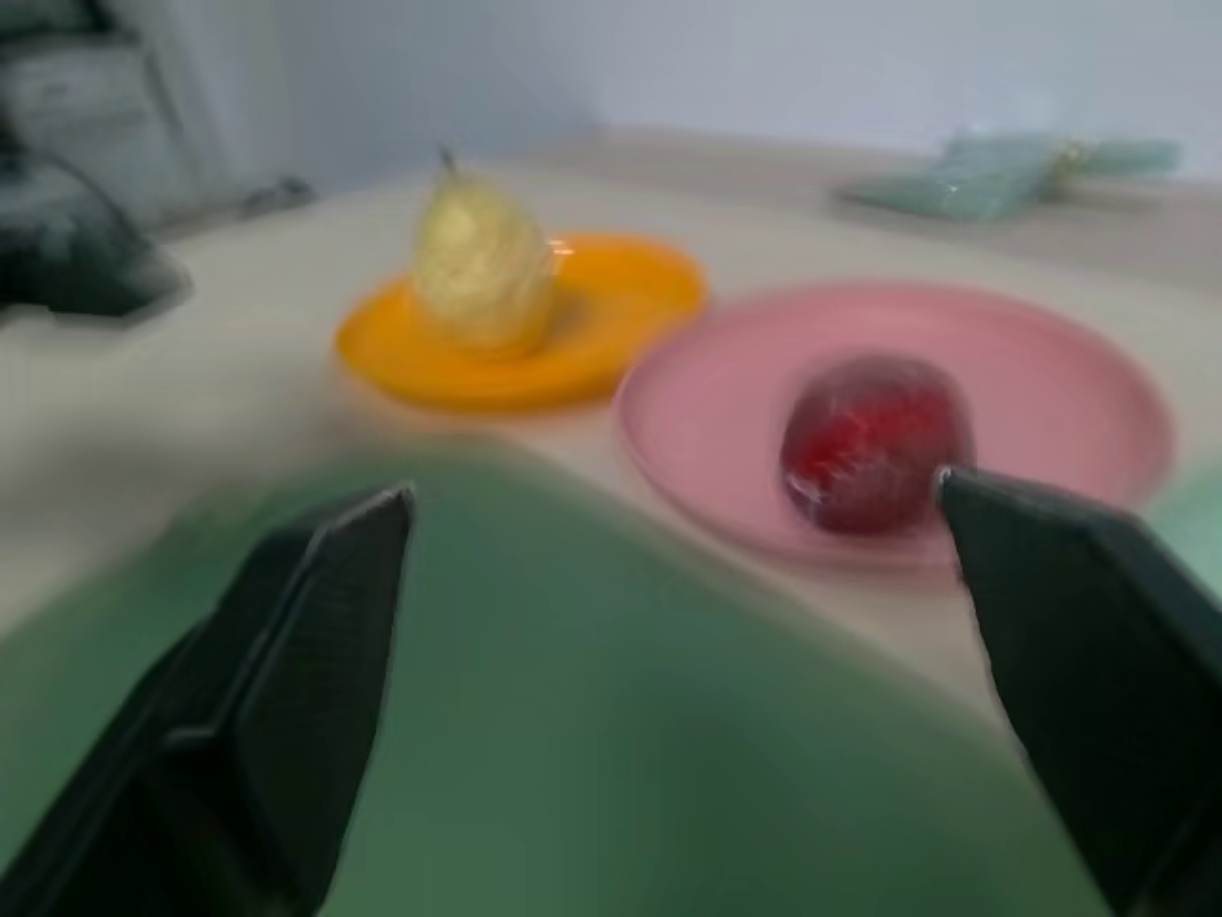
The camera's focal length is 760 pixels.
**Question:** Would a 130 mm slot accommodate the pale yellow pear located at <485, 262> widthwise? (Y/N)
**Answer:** Y

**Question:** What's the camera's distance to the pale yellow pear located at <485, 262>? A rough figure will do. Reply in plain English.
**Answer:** Around 345 mm.

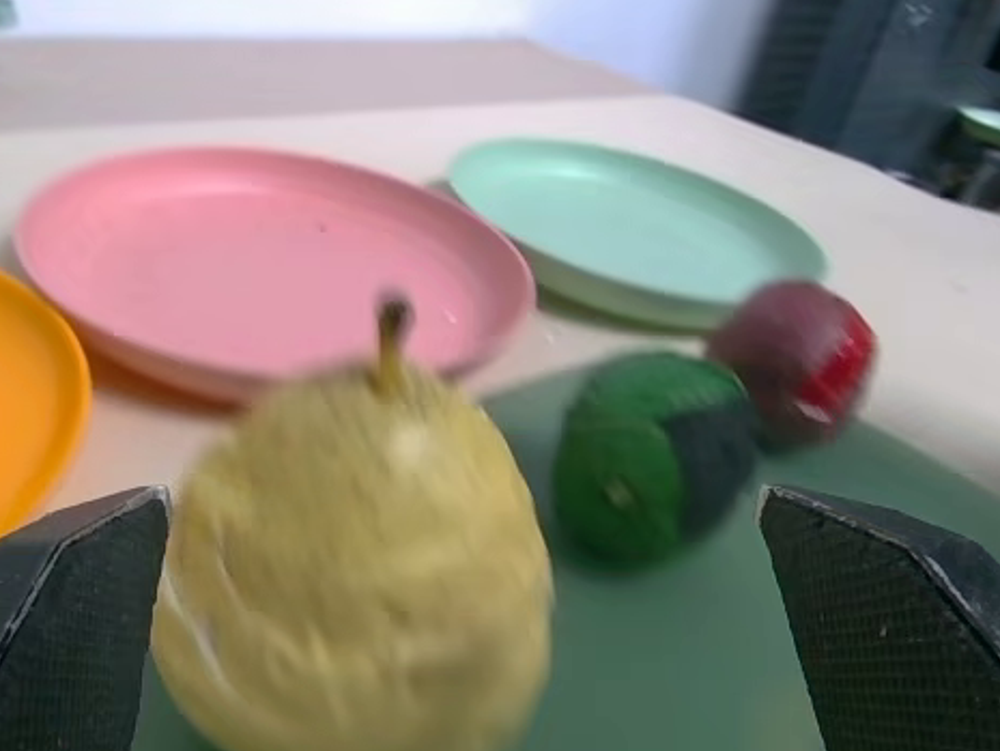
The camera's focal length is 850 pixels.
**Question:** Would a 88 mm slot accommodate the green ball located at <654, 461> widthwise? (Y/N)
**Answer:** Y

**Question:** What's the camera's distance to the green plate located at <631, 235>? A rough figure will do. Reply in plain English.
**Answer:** Around 457 mm.

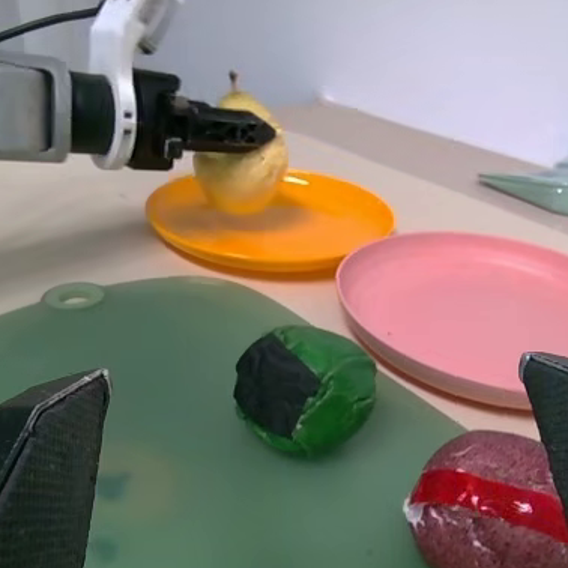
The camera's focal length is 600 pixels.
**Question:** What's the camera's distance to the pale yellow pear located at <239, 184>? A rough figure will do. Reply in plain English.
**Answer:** Around 429 mm.

